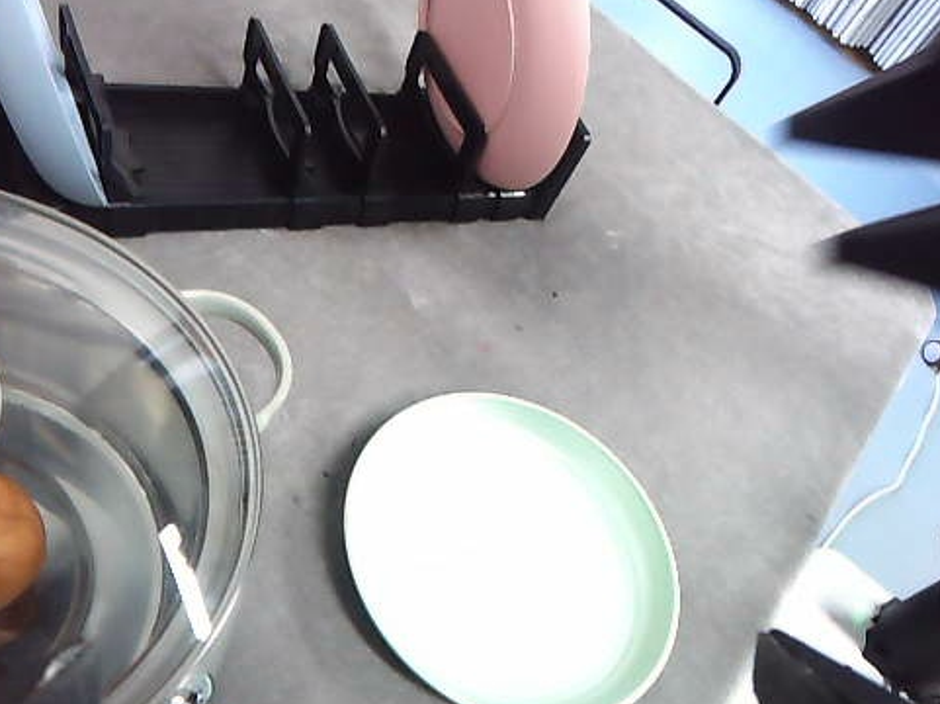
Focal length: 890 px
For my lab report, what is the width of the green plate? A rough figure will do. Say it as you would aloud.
Two hundred six millimetres.
